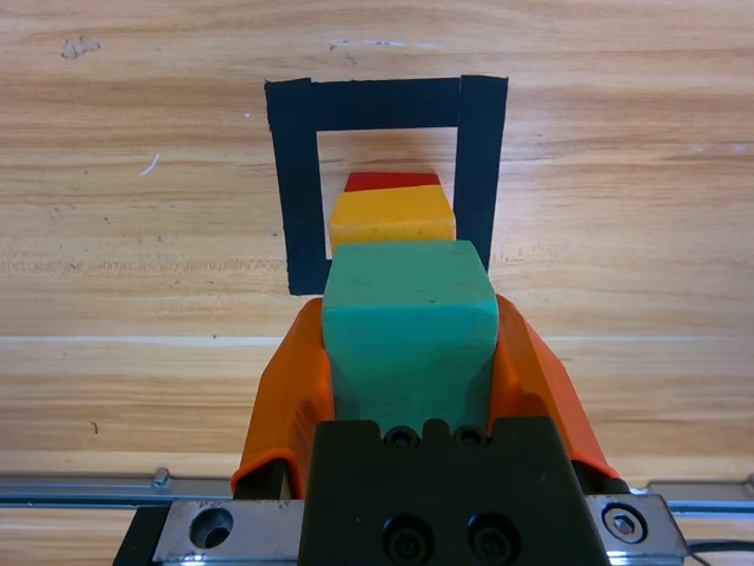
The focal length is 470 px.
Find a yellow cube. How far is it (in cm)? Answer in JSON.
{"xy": [407, 212], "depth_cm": 14.8}
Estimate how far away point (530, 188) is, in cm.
21.4
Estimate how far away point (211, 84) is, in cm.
19.7
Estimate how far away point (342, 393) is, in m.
0.115
